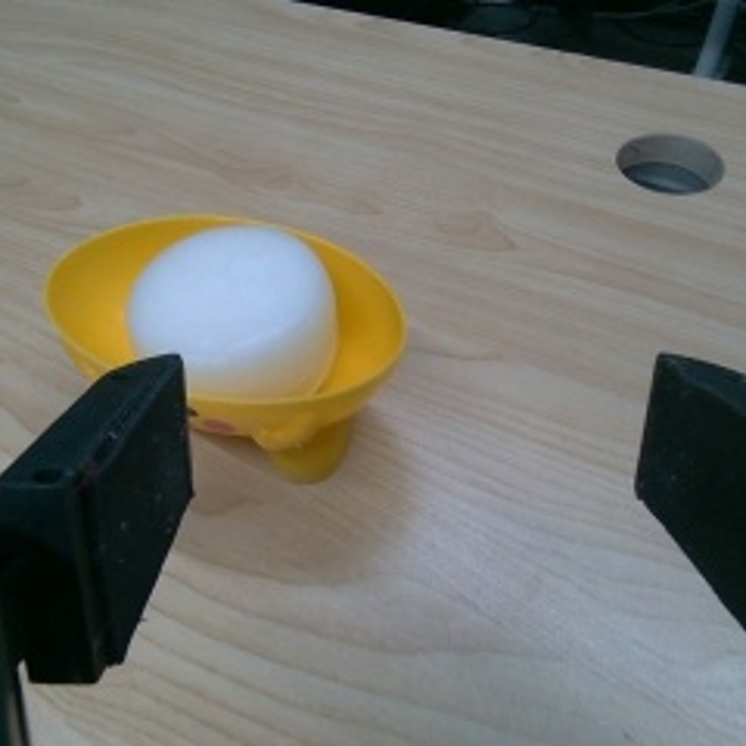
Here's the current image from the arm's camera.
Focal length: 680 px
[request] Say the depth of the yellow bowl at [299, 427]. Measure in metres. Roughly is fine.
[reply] 0.20m
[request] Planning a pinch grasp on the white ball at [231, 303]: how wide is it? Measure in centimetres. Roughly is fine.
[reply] 6cm
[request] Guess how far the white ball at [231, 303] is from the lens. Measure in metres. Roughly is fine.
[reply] 0.20m
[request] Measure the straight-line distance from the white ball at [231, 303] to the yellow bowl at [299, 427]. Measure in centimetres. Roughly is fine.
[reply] 4cm
